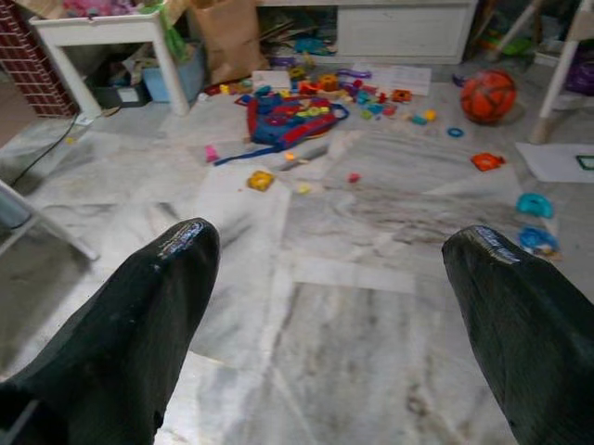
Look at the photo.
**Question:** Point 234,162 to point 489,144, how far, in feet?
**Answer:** 3.0ft

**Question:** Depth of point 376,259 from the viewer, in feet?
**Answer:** 3.4ft

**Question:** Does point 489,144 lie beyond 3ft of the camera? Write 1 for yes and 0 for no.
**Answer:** 1

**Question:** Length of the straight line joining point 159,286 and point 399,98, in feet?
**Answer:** 5.3ft

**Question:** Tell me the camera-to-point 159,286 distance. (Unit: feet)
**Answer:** 0.2ft

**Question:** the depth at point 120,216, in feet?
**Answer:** 3.9ft

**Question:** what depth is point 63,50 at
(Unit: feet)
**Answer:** 4.7ft

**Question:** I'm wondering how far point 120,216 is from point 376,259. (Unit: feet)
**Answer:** 2.7ft

